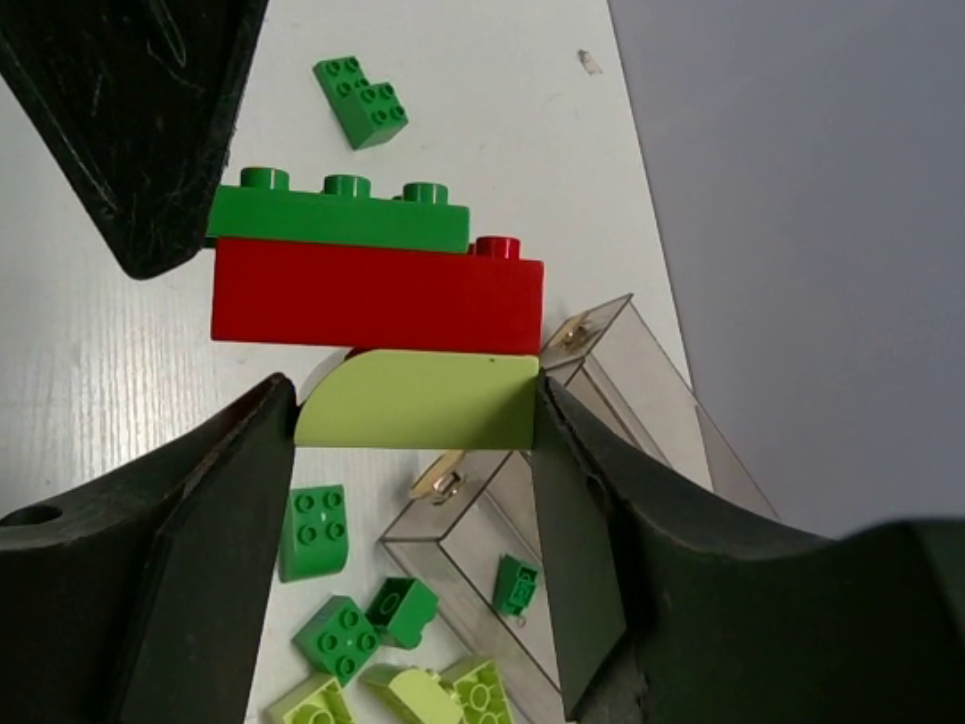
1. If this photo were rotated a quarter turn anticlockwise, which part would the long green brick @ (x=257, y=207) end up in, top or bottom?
bottom
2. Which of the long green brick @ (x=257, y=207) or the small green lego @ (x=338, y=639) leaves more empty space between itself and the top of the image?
the small green lego
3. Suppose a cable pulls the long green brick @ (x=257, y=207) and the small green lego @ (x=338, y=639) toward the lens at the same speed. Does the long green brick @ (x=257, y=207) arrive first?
yes
